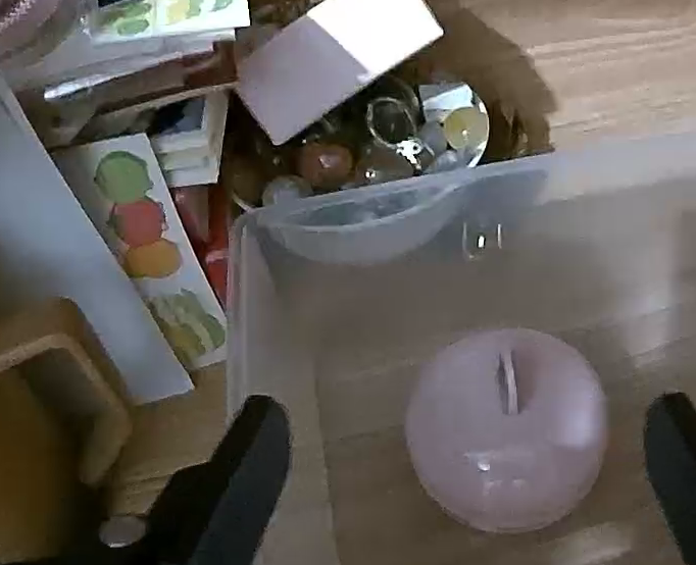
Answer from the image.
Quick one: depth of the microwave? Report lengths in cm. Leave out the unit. not in this picture
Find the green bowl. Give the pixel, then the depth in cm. green bowl not found
dist the surface at column 321, row 149 to the surface at column 557, row 156? Report lengths in cm. Leave out the unit. 8.1
